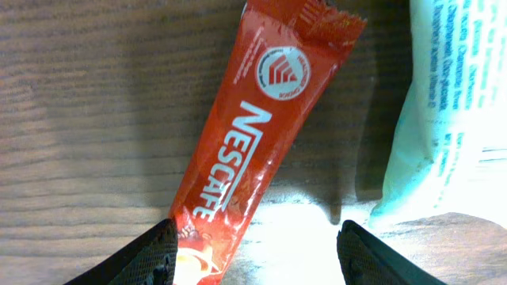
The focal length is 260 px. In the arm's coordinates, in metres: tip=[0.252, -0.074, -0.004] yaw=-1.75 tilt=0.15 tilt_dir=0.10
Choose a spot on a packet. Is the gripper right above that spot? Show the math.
Packet: at (453, 117)
Where the gripper would land: (254, 220)
Error right in the picture: about 0.048 m
Error up in the picture: about 0.049 m
Picture right, in the arm's axes = (cos(yaw), sin(yaw)) = (cos(-1.75), sin(-1.75)) = (-0.178, -0.984)
Picture up, in the arm's axes = (-sin(yaw), cos(yaw)) = (0.984, -0.178)
Move = error right * picture right + error up * picture up = 0.048 * (-0.178, -0.984) + 0.049 * (0.984, -0.178) = (0.040, -0.056) m
Goal = tip + move = (0.252, -0.074) + (0.040, -0.056) = (0.292, -0.130) m
Distance to move = sqrt(0.040^2 + (-0.056)^2) = 0.069 m
Lined up (within 0.02 m)? 0.069 >= 0.02, so no
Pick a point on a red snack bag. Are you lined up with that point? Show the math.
Red snack bag: at (298, 36)
Where the gripper would land: (254, 220)
Error right in the picture: about 0.012 m
Error up in the picture: about 0.068 m
Picture right, in the arm's axes = (cos(yaw), sin(yaw)) = (cos(-1.75), sin(-1.75)) = (-0.178, -0.984)
Picture up, in the arm's axes = (-sin(yaw), cos(yaw)) = (0.984, -0.178)
Move = error right * picture right + error up * picture up = 0.012 * (-0.178, -0.984) + 0.068 * (0.984, -0.178) = (0.065, -0.024) m
Goal = tip + move = (0.252, -0.074) + (0.065, -0.024) = (0.317, -0.098) m
Distance to move = sqrt(0.065^2 + (-0.024)^2) = 0.069 m
Lined up (within 0.02 m)? 0.069 >= 0.02, so no
